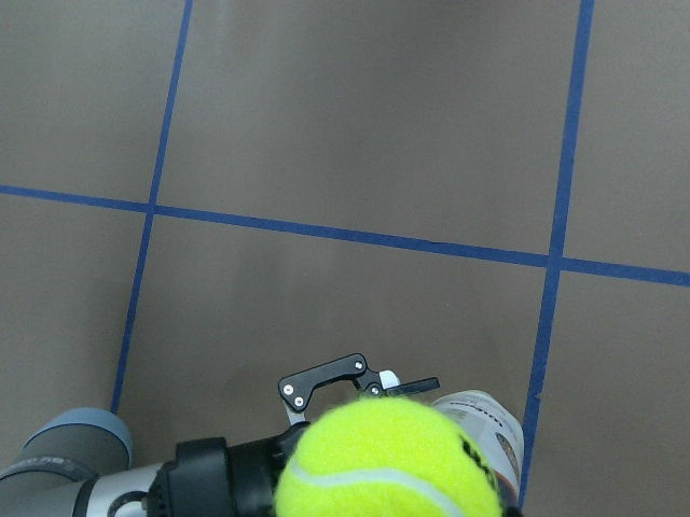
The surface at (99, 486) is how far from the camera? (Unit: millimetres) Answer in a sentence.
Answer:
The z-distance from the camera to the surface at (99, 486) is 267 mm.
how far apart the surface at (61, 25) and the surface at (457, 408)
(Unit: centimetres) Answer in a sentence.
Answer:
Taking depth into account, the surface at (61, 25) and the surface at (457, 408) are 62.9 cm apart.
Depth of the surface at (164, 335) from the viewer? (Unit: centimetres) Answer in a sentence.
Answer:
The distance from the camera to the surface at (164, 335) is 50.4 cm.
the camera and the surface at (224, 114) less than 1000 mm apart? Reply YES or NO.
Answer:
YES
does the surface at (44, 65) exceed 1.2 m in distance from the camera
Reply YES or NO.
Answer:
NO
